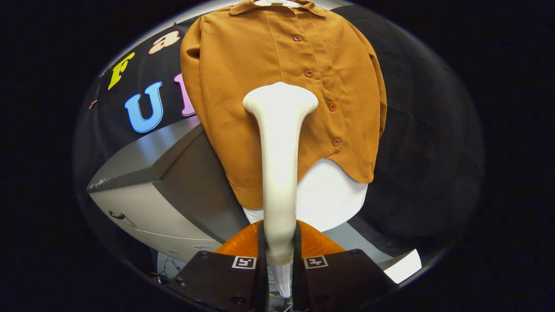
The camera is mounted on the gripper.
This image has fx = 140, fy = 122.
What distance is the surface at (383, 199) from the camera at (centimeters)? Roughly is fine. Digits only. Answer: 62
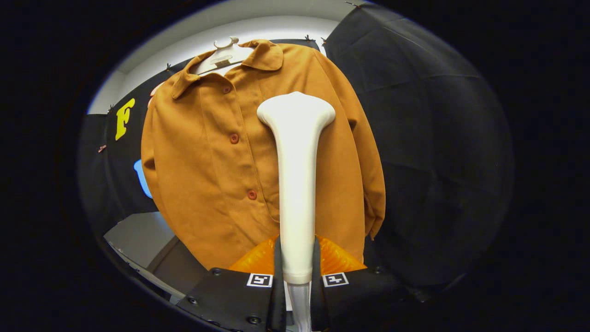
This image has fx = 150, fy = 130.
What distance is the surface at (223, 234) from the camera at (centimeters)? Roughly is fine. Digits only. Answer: 23
